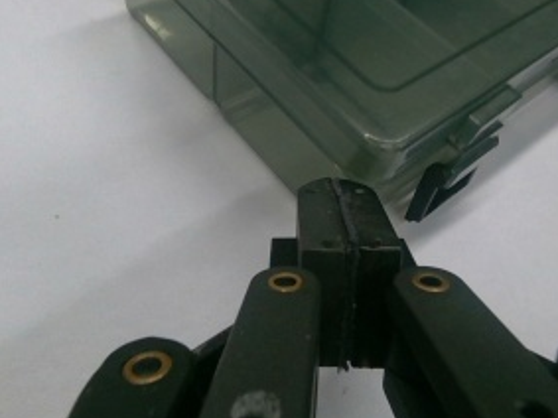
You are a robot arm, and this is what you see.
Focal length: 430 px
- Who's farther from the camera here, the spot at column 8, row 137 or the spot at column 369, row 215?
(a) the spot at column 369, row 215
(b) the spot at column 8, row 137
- b
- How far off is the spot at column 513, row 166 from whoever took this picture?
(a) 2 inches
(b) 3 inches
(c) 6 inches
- c
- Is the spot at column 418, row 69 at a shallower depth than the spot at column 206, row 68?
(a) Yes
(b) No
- a
